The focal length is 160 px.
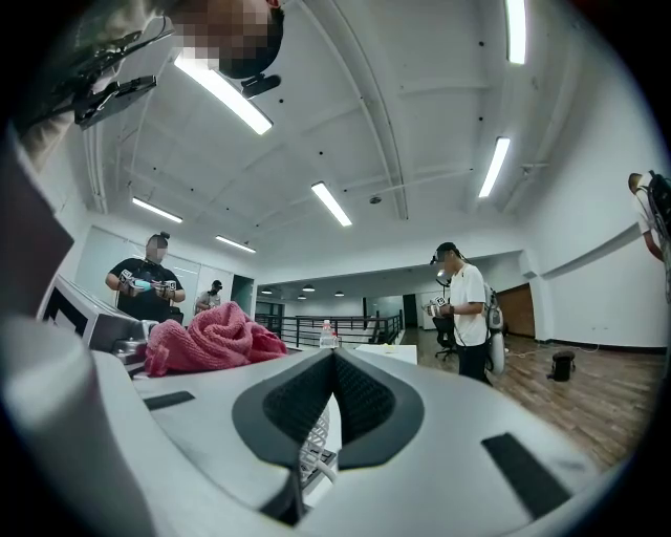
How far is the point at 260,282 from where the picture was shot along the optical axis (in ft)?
17.336

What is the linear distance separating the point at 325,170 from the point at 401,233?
223.2 cm

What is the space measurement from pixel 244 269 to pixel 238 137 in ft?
13.234

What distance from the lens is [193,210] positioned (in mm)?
3245

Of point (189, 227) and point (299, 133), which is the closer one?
point (299, 133)

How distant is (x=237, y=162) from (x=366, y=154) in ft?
7.610

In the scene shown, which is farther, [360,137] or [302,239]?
[302,239]

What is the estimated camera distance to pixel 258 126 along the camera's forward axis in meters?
1.164

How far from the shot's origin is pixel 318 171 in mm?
2663

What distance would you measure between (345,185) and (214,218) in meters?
3.705

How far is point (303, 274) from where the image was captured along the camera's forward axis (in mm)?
4543

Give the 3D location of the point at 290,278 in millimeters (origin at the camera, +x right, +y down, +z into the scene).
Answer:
(-1310, 390, 4713)

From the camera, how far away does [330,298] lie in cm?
565.9

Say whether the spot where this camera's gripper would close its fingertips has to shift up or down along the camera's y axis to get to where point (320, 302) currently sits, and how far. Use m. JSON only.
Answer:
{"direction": "down", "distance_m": 1.339}

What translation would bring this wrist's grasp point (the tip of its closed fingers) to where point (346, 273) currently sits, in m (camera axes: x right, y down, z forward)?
(0.330, 0.137, 3.855)

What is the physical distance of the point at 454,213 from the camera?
3088 millimetres

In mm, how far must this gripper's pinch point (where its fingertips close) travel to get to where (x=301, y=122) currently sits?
2714

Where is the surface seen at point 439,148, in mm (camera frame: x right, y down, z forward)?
(1679, -1859, 1868)

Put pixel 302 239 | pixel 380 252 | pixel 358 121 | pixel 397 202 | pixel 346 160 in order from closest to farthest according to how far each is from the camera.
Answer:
pixel 358 121, pixel 346 160, pixel 397 202, pixel 380 252, pixel 302 239

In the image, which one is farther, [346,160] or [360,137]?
[346,160]

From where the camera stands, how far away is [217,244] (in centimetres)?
418.8

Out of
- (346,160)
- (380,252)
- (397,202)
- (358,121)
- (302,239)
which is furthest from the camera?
(302,239)

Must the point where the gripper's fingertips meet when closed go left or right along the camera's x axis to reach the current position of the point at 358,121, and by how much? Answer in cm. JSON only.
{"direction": "right", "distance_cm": 34.6}

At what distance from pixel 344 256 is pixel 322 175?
6.754 feet

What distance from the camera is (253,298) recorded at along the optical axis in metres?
4.906

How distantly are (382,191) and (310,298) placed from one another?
185.60 inches

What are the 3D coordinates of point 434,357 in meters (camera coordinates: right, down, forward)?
(2.150, 1.952, 2.747)
